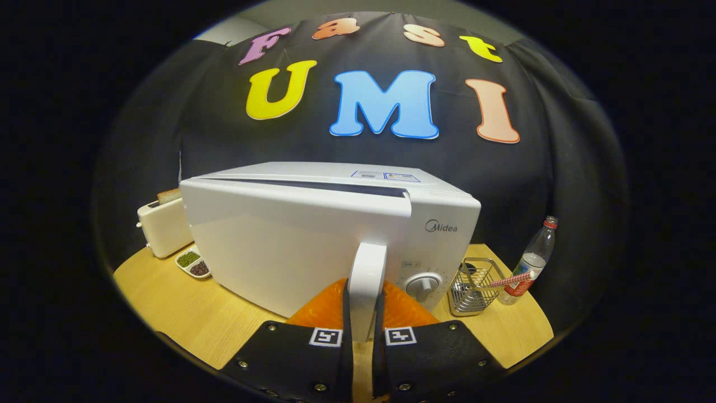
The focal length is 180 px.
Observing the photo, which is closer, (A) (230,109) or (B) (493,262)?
(B) (493,262)

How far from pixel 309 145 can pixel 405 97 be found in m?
0.363

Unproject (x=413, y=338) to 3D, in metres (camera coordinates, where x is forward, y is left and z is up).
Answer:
(0.060, -0.023, -0.067)

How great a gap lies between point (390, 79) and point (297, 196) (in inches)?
23.26

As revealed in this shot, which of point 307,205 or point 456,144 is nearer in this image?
point 307,205

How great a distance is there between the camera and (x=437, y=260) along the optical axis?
158 millimetres

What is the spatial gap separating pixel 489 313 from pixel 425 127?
0.567 metres

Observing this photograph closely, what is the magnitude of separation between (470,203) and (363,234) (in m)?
0.096

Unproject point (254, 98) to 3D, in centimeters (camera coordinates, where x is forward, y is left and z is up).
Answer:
(50.8, 44.2, 51.7)

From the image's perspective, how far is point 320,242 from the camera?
143 millimetres

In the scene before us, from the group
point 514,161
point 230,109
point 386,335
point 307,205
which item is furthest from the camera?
point 230,109

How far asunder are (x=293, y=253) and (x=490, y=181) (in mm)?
555

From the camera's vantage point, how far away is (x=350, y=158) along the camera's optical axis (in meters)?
0.547

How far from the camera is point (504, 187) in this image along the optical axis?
1.434ft

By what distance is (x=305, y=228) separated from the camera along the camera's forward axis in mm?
141

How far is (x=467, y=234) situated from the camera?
5.79 inches

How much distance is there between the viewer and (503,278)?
209 millimetres

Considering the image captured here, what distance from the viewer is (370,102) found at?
19.18 inches

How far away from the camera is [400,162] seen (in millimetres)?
520

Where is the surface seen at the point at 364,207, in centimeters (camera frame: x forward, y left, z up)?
(13.1, -0.1, 0.1)

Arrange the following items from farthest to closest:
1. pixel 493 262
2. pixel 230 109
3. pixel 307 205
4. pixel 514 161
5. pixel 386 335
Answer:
1. pixel 230 109
2. pixel 514 161
3. pixel 493 262
4. pixel 307 205
5. pixel 386 335

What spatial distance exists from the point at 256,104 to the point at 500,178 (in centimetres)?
92.2

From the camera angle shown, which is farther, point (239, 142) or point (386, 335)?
point (239, 142)
